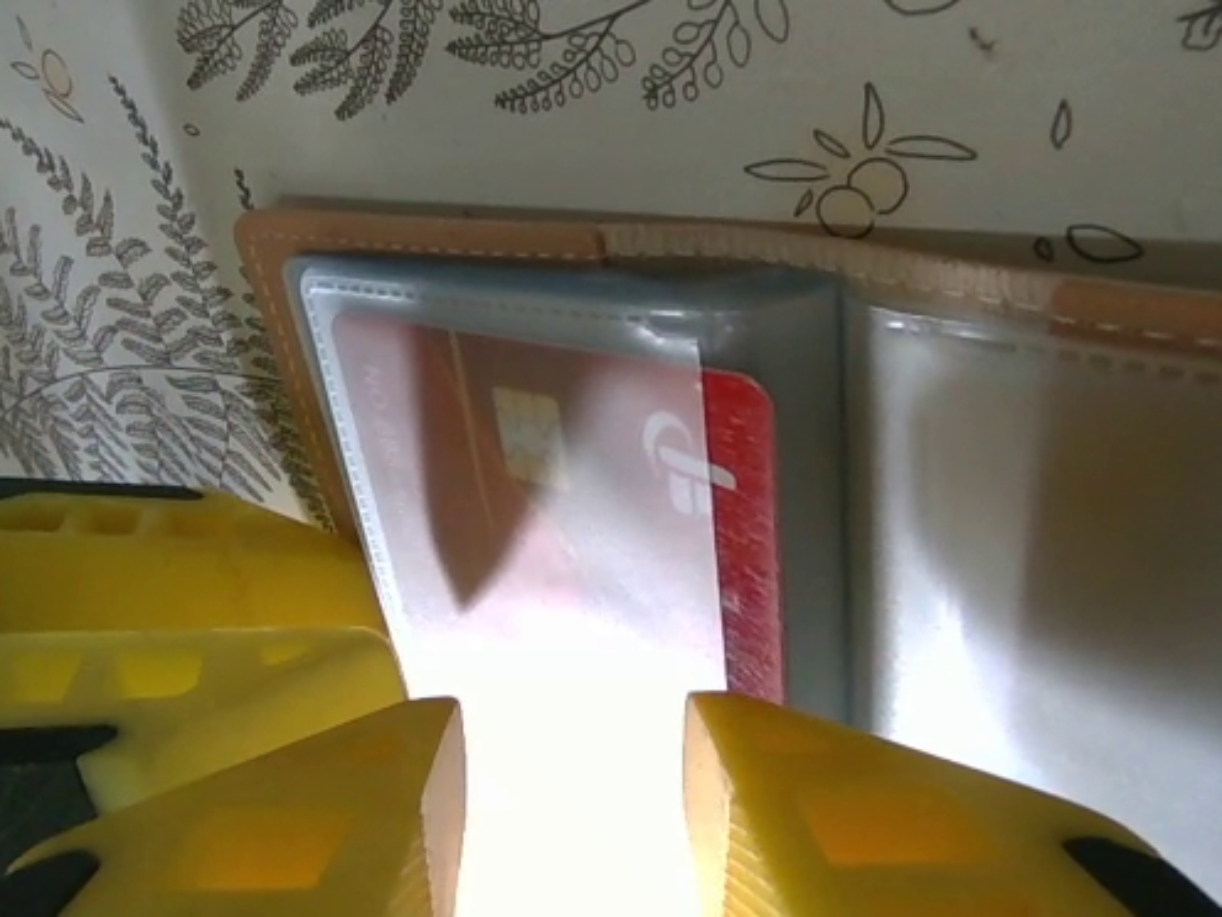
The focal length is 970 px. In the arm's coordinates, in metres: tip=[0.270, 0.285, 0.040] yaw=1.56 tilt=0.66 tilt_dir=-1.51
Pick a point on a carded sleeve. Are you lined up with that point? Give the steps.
Carded sleeve: pixel (570, 822)
Where the gripper would land if lowered vertically: (656, 654)
Offset right in the picture ~ -0.015 m
Offset up in the picture ~ -0.042 m
Picture right, in the arm's axes = (cos(yaw), sin(yaw)) = (cos(1.56), sin(1.56)) = (0.011, 1.000)
Picture up, in the arm's axes = (-sin(yaw), cos(yaw)) = (-1.000, 0.011)
Move = offset right * picture right + offset up * picture up = -0.015 * (0.011, 1.000) + (-0.042) * (-1.000, 0.011) = (0.042, -0.015) m
Goal = tip + move = (0.270, 0.285) + (0.042, -0.015) = (0.312, 0.270) m
Distance to move = sqrt(0.042**2 + (-0.015)**2) = 0.045 m
Lined up (within 0.02 m)? 0.045 >= 0.02, so no
